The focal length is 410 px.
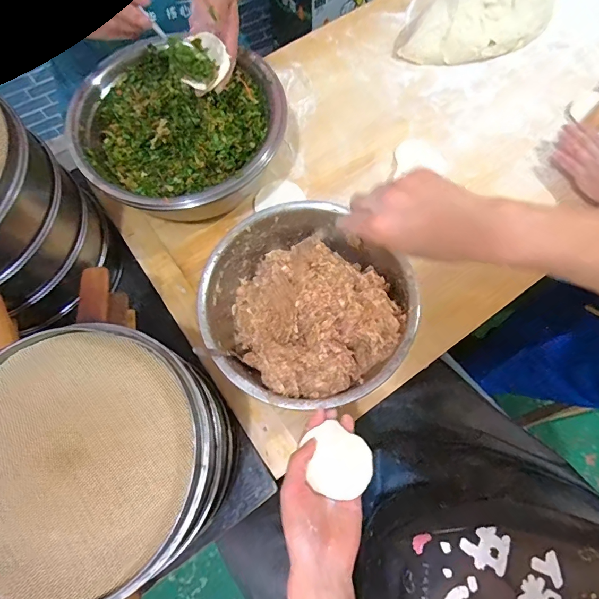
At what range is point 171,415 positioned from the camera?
39.7 cm

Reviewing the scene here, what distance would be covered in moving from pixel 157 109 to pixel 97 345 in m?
0.378

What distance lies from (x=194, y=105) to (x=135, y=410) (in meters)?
0.441

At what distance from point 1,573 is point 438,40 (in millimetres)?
923

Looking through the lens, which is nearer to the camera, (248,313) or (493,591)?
(493,591)

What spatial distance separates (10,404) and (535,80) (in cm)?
90.6

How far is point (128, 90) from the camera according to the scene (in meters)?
0.613

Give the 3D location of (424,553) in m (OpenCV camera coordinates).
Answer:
(0.102, 0.208, 0.334)

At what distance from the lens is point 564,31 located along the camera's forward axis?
2.466 feet

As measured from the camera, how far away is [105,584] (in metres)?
0.347

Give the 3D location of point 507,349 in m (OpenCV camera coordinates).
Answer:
(0.395, 0.094, 0.773)

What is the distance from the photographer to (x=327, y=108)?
0.706 meters

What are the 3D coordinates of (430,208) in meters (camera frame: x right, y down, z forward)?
(0.104, -0.072, 0.323)

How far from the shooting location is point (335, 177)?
0.663 metres

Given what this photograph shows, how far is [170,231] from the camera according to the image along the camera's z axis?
63.3 cm

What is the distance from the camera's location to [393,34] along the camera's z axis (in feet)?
2.509

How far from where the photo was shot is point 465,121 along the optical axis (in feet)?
2.292

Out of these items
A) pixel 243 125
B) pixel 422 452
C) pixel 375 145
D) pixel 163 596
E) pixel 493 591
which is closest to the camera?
pixel 493 591

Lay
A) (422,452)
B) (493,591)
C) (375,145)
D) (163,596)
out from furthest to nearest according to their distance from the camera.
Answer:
(163,596)
(375,145)
(422,452)
(493,591)

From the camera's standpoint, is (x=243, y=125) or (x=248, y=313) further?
(x=243, y=125)

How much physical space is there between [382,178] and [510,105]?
0.279m

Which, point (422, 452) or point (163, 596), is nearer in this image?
point (422, 452)

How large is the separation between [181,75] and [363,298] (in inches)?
14.49
